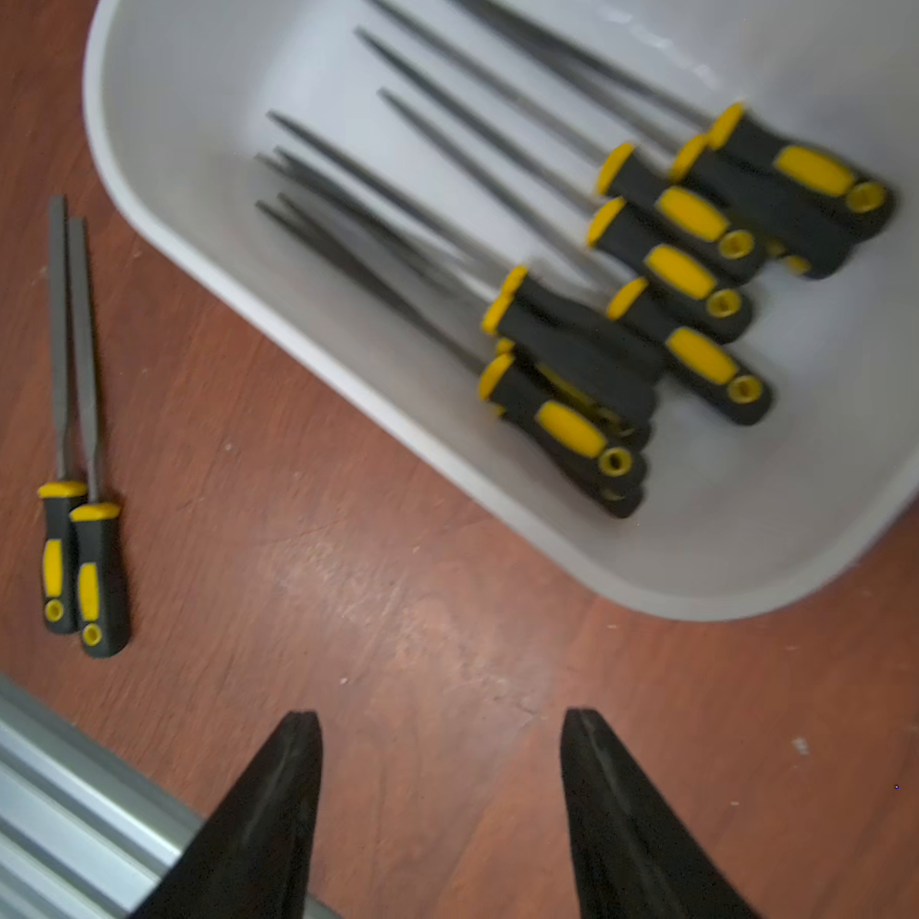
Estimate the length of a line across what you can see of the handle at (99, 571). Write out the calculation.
Actual size ≈ 6.0 cm
Endpoints: (94, 503), (107, 656)
Apparent size = √((107 − 94)² + (656 − 503)²) = 154 px
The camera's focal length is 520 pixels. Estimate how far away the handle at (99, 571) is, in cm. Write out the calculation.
Depth = focal length × actual size ÷ apparent size = 520 × 6.0 ÷ 154 = 20.3 cm
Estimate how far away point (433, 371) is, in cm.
19.9
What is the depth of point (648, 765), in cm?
20.1
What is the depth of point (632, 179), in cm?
17.6
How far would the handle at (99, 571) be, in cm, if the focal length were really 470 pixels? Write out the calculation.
Depth = focal length × actual size ÷ apparent size = 470 × 6.0 ÷ 154 = 18.3 cm
